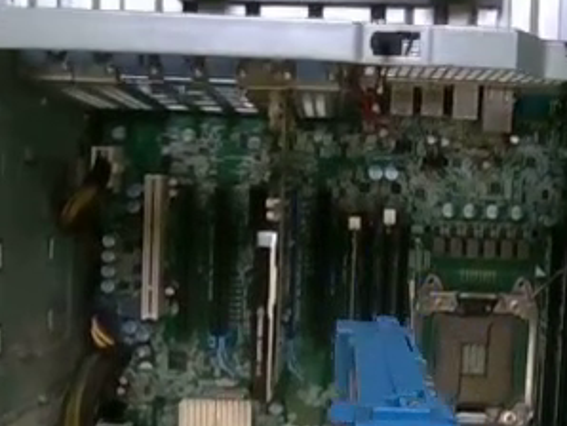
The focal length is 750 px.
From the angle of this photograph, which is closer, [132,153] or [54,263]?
[54,263]

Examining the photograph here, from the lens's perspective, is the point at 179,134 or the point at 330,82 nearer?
the point at 330,82

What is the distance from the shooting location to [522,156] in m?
0.453

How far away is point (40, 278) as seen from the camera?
1.293 feet

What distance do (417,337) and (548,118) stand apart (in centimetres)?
15.7

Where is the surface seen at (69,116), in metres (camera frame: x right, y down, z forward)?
(-0.119, -0.053, 0.433)

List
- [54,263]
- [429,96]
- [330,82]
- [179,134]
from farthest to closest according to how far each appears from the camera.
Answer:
[179,134] > [429,96] > [54,263] > [330,82]

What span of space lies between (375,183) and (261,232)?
0.094m

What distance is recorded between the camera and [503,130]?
42.4 cm

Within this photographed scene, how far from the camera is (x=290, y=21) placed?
0.309m

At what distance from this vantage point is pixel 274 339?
1.283 ft

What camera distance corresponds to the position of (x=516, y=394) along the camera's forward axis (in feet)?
1.479

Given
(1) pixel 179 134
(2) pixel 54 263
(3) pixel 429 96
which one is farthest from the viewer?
(1) pixel 179 134

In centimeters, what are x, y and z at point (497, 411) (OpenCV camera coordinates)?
(13.3, 12.4, 45.1)

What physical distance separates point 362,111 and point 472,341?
0.156m

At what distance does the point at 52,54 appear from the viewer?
0.347 m

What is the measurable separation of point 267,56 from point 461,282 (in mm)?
214

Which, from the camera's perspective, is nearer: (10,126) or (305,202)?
(10,126)

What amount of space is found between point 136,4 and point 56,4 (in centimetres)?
4.9

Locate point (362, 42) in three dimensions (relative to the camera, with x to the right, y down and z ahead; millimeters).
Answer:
(32, -69, 307)

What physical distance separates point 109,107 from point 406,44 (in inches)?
8.22

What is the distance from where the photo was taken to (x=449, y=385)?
1.484 ft

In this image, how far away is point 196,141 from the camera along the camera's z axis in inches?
18.37
